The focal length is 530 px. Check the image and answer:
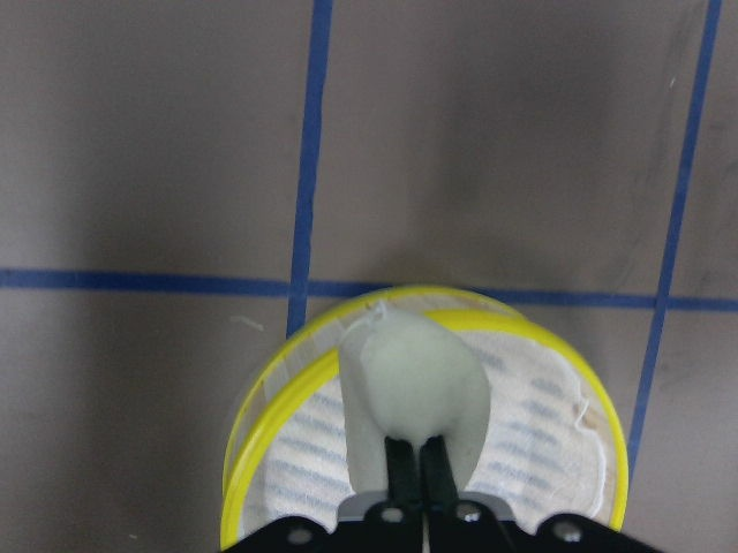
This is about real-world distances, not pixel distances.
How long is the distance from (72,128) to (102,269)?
0.069 metres

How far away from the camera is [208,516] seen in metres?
0.305

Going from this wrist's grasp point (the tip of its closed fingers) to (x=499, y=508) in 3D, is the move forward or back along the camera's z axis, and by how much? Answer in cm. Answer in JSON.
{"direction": "back", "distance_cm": 4.0}

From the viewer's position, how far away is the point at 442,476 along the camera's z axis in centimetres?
13.2

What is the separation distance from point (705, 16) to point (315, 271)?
286 mm

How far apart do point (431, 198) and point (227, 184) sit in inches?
4.42

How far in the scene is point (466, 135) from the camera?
302 millimetres

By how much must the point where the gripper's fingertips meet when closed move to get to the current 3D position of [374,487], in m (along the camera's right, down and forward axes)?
(-0.012, 0.006, 0.000)

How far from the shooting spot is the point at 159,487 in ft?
0.968

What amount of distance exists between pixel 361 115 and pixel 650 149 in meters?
0.187

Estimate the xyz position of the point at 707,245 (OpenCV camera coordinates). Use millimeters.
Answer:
(225, -20, 359)

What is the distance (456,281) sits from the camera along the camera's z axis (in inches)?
12.48

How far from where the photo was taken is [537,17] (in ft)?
0.987

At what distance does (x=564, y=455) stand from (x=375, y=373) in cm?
21.1

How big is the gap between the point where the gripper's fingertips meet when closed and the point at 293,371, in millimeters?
113

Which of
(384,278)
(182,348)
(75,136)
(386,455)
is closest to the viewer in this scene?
(386,455)

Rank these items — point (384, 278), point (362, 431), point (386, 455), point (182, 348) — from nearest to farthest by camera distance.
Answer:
point (386, 455), point (362, 431), point (182, 348), point (384, 278)

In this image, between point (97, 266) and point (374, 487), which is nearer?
point (374, 487)

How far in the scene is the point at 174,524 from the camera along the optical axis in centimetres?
30.1

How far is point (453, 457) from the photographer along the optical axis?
0.518 ft

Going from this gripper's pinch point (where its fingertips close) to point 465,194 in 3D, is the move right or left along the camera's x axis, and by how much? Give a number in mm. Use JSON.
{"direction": "right", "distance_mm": 41}

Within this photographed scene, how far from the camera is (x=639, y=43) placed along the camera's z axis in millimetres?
319

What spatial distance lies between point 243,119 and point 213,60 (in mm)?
31

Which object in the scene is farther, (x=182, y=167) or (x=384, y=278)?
(x=384, y=278)

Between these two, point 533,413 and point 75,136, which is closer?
point 75,136

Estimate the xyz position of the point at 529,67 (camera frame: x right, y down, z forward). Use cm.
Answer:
(8.9, -11.9, 30.5)

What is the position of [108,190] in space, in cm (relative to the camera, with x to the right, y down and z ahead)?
(-13.0, -4.2, 26.2)
